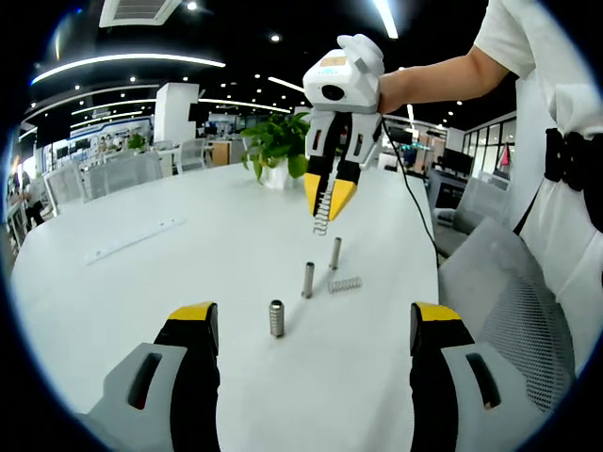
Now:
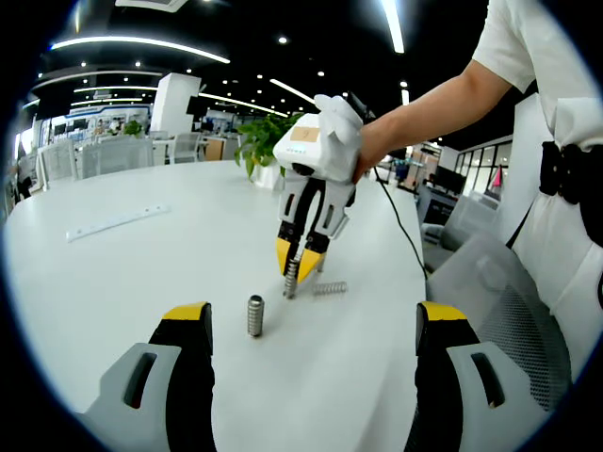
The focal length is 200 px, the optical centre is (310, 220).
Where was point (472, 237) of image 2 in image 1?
[483, 221]
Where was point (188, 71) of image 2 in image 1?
[185, 78]
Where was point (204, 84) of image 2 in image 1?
[203, 89]
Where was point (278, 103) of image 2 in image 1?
[279, 99]
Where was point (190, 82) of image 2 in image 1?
[188, 89]
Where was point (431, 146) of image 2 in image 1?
[437, 128]
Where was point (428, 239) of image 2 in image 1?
[441, 223]
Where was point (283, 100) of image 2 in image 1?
[283, 96]
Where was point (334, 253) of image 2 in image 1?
[350, 247]
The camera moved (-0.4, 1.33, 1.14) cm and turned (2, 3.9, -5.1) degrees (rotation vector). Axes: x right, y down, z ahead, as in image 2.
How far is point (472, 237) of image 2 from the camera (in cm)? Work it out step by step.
Same point in image 1: (483, 221)
Lens distortion: too large to triangulate
Depth ≈ 29.3 cm
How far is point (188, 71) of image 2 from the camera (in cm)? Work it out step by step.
Same point in image 1: (185, 78)
Lens distortion: too large to triangulate
Depth ≈ 361.4 cm
